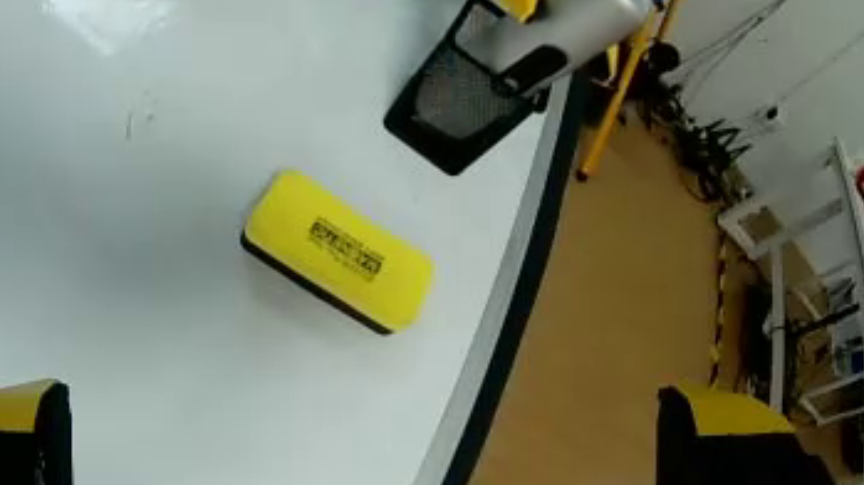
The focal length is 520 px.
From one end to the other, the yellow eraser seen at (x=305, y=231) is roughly 11.1 cm.
